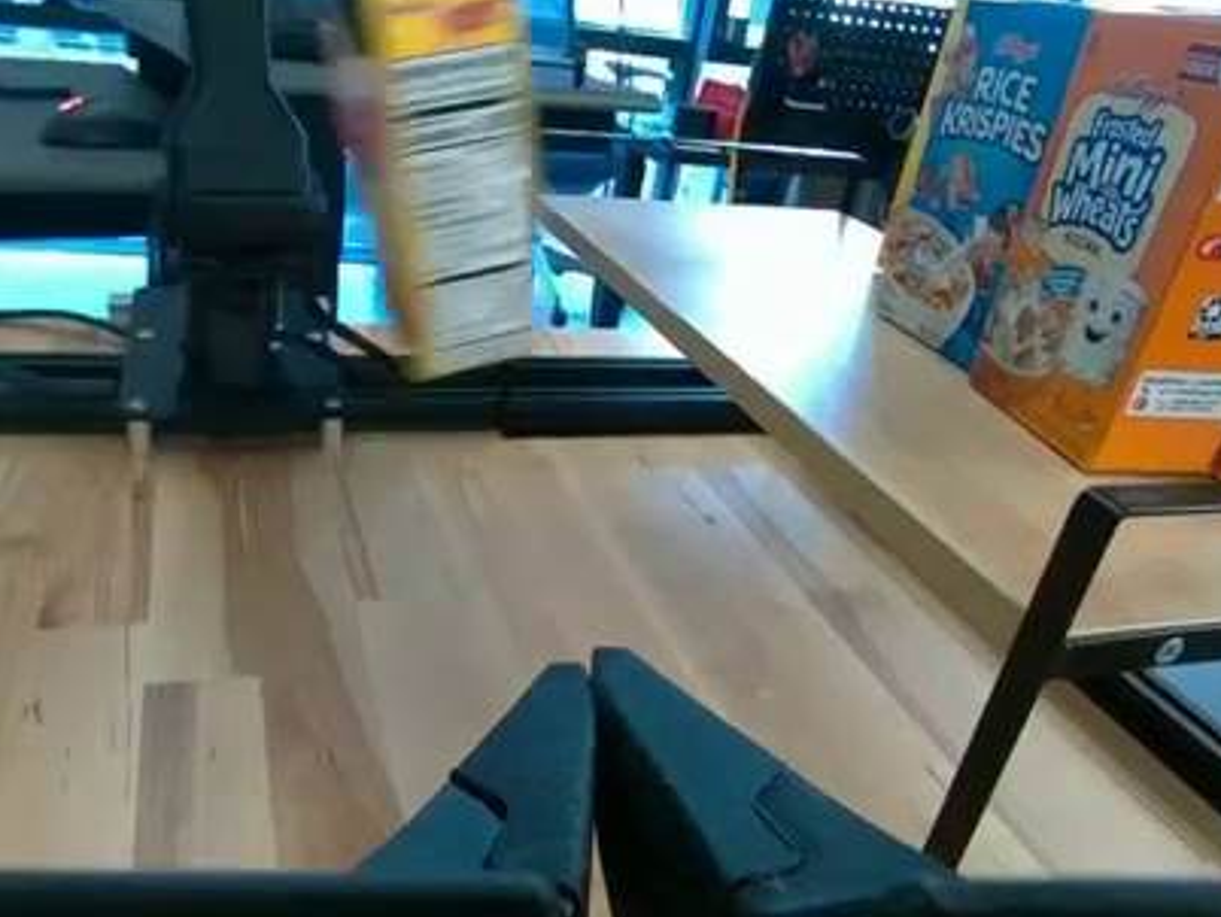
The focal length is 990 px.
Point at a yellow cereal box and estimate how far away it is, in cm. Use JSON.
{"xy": [454, 180], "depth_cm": 30.6}
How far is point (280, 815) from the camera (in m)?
0.336
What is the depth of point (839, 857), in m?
0.061
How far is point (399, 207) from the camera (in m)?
0.304
